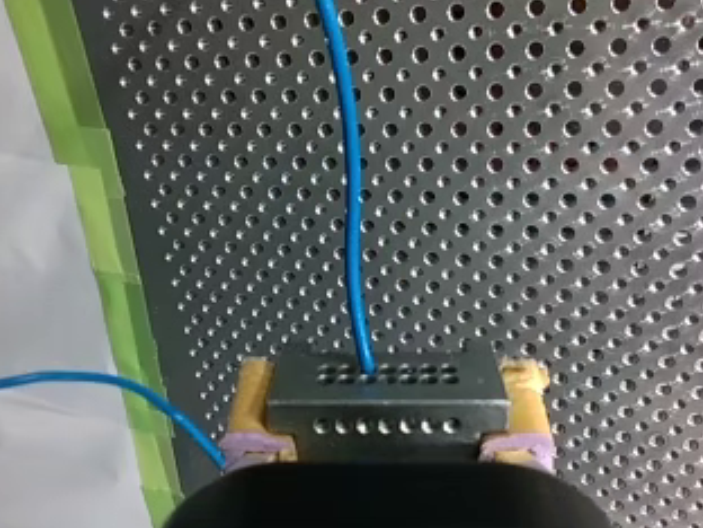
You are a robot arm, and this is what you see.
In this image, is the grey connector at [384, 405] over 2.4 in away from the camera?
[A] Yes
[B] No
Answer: A
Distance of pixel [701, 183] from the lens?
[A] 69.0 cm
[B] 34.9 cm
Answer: B
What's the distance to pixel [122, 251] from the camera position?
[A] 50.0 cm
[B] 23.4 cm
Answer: A
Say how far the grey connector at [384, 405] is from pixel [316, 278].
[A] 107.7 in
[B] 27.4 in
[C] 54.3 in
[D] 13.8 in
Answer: D
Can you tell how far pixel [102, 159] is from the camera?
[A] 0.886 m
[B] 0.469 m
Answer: B
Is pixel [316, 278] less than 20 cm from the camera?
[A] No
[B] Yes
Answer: A
